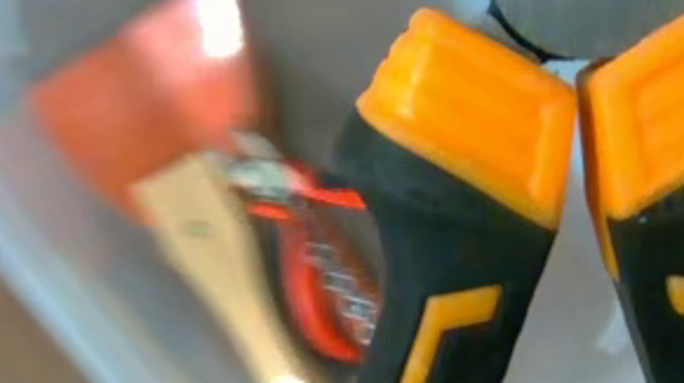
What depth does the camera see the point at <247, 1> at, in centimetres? 32.2 centimetres.
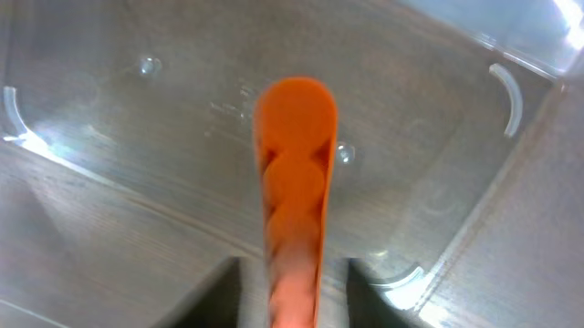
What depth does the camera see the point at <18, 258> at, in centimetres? 20.7 centimetres.
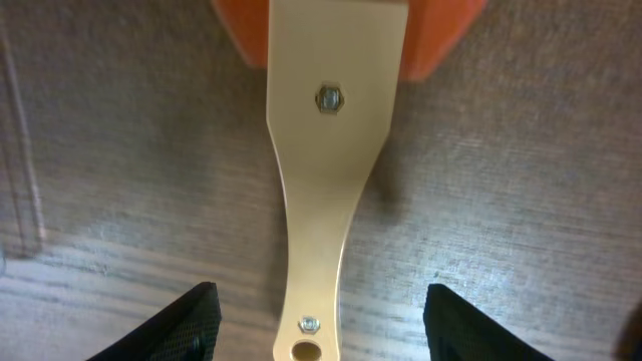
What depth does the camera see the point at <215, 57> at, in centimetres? 10.4 centimetres.
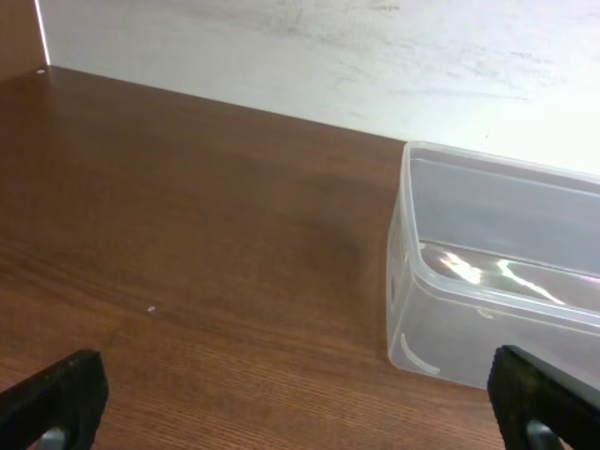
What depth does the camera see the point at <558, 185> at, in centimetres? 35.1 centimetres.
